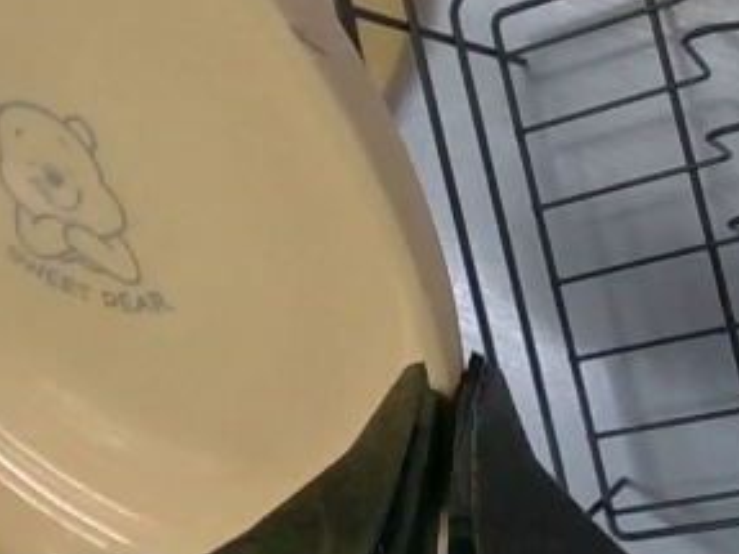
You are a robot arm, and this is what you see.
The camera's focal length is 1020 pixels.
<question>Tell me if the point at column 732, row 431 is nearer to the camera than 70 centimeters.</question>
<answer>Yes.</answer>
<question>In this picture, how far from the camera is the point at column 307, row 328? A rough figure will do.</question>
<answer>Approximately 17 centimeters.</answer>
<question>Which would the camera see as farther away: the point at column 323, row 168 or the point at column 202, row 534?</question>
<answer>The point at column 202, row 534.</answer>
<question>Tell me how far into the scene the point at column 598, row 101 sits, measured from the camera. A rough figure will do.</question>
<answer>Approximately 39 centimeters.</answer>
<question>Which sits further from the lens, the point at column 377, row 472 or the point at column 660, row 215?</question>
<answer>The point at column 660, row 215.</answer>
